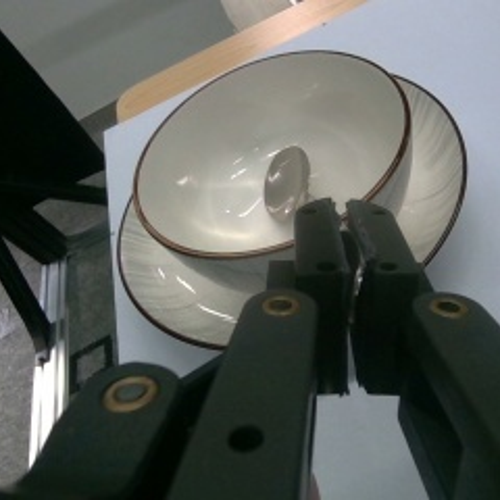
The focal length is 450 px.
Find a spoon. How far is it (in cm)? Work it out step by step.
Pixel: (284, 192)
Opposite edges: (287, 146), (287, 217)
Span in pixels = 217 - 146 = 71 px
Physical span ≈ 3.5 cm
Depth = focal length · physical span / span in pixels = 450 · 3.5 / 71 = 22.2 cm
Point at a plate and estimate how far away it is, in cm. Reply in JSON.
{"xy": [190, 292], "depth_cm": 21.3}
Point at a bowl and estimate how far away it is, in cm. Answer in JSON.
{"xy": [313, 98], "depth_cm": 21.0}
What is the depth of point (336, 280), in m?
0.086
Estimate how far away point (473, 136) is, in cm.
24.7
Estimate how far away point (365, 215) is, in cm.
11.5
